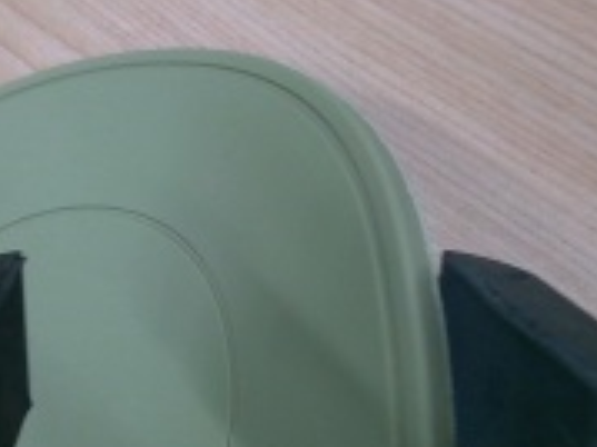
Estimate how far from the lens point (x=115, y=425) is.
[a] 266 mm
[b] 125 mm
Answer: b
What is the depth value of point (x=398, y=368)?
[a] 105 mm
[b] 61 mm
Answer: a
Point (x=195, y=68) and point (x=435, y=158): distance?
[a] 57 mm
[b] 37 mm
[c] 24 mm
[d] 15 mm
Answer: a
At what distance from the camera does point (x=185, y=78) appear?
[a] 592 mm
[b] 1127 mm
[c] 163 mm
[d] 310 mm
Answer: c
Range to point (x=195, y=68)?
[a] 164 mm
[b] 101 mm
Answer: a
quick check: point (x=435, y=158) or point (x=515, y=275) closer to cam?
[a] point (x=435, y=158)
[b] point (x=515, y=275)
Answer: b
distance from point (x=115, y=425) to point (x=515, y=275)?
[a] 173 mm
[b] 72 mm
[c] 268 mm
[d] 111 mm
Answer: b
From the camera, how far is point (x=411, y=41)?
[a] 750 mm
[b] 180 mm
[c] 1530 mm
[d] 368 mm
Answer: b
